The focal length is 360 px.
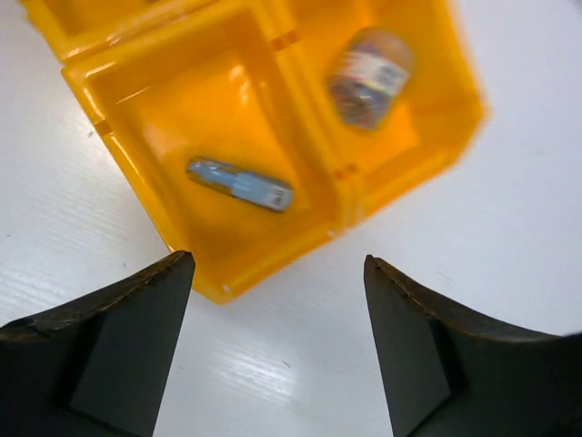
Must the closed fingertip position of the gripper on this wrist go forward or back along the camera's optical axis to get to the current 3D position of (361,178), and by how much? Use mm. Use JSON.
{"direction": "forward", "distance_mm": 88}

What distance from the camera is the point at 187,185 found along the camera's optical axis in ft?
0.914

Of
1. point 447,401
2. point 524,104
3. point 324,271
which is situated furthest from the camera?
point 524,104

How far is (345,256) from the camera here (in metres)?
0.329

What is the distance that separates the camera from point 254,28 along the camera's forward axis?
0.700 feet

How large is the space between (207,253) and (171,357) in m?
0.164

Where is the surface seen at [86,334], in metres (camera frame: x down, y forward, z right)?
(0.024, 0.075, -0.043)

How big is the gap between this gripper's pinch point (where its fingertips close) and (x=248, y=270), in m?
0.118

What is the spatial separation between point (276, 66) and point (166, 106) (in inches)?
3.77

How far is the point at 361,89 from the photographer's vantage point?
0.258 meters

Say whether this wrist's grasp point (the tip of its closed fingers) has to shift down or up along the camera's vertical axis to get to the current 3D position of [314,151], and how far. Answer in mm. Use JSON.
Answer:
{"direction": "up", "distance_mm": 64}

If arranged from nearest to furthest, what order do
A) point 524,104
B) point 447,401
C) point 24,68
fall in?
point 447,401 → point 24,68 → point 524,104

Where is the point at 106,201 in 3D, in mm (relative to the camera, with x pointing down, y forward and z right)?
(-15, 267, -139)

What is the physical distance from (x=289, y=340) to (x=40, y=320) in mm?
271

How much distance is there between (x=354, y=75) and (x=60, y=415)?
0.251 m

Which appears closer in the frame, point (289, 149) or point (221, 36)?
point (221, 36)

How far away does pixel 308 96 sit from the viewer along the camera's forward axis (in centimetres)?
21.9

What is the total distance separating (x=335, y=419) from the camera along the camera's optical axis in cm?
35.4

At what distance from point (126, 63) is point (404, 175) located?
0.209m

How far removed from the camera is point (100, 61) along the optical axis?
18.3 centimetres

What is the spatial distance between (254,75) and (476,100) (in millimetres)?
166

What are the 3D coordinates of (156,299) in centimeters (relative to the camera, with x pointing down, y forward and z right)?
(2.4, 11.3, -4.3)

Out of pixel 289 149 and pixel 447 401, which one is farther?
pixel 289 149

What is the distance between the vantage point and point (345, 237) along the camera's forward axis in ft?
1.067

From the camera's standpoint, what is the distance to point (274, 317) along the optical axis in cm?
31.9

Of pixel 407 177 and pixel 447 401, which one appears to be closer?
pixel 447 401

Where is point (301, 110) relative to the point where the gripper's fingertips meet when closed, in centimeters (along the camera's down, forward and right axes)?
(-8.5, 7.2, 1.3)
